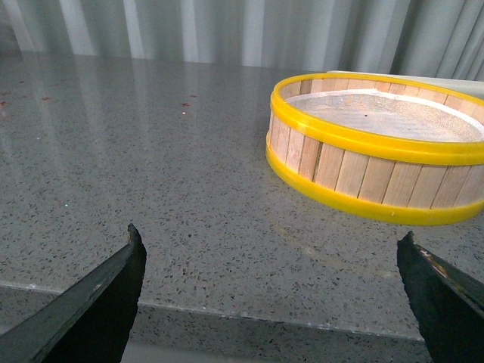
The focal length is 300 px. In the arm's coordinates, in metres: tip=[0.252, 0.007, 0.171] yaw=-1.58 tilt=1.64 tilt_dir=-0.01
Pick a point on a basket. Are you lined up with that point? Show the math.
Basket: pixel (405, 177)
Going straight down, the gripper lands: below the image
Error right in the image ≈ 0.107 m
Error up in the image ≈ 0.110 m
Image right, in the arm's axes = (cos(yaw), sin(yaw)) = (cos(-1.58), sin(-1.58)) = (-0.009, -1.000)
Image up, in the arm's axes = (-sin(yaw), cos(yaw)) = (1.000, -0.009)
Move = error right × image right + error up × image up = 0.107 × (-0.009, -1.000) + 0.110 × (1.000, -0.009) = (0.109, -0.108) m
New position = tip + move = (0.252, 0.007) + (0.109, -0.108) = (0.361, -0.101) m
Distance to move = √(0.109² + (-0.108)²) = 0.153 m
Lined up (within 0.02 m)? 0.153 ≥ 0.02, so no
